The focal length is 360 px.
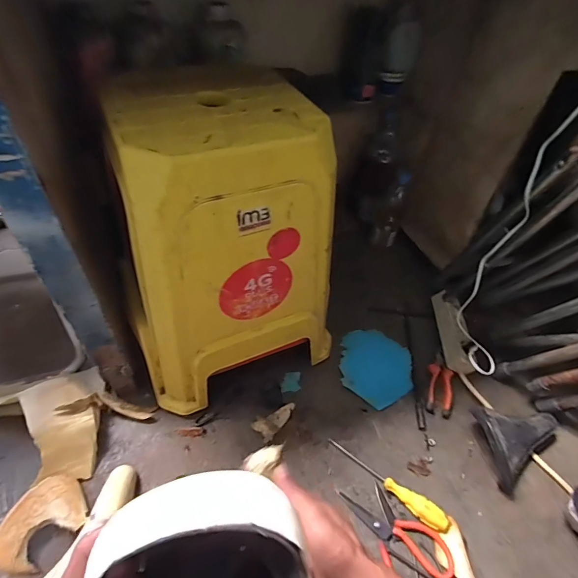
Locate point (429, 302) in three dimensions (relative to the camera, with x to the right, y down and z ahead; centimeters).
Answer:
(34.1, 3.2, 87.3)

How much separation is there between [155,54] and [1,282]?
0.68 meters

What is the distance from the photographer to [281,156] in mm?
423

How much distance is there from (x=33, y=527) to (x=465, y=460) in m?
0.70

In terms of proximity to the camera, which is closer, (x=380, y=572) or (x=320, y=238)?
(x=380, y=572)

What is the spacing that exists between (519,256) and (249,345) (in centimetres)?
68.9

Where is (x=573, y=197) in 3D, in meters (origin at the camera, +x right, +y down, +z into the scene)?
(0.425, -0.137, 0.538)

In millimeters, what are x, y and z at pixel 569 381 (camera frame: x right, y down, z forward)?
(509, 167, 653)

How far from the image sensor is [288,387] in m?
0.72

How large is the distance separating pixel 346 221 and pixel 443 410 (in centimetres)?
56.5

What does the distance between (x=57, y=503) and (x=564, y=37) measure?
1042 millimetres

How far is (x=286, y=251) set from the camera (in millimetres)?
527

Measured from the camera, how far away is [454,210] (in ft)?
2.76

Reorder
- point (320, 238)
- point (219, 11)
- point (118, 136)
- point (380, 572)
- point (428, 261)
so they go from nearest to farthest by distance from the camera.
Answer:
point (380, 572), point (118, 136), point (320, 238), point (219, 11), point (428, 261)

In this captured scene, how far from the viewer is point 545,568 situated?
57.9 cm

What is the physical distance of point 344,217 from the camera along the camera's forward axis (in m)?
1.05

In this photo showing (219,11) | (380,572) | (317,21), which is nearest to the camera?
(380,572)

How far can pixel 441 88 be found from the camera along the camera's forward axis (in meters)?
0.77

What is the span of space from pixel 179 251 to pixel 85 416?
36.3cm

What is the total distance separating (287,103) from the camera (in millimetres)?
480

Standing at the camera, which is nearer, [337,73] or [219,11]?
[219,11]

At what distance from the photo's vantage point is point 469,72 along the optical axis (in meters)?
0.69

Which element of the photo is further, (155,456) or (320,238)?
(155,456)
